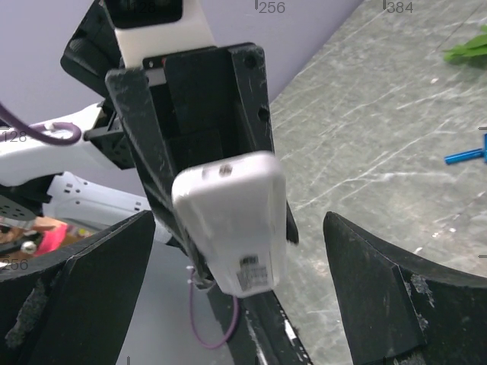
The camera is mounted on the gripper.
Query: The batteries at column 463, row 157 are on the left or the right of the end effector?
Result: right
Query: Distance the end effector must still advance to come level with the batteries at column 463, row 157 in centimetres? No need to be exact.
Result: 20
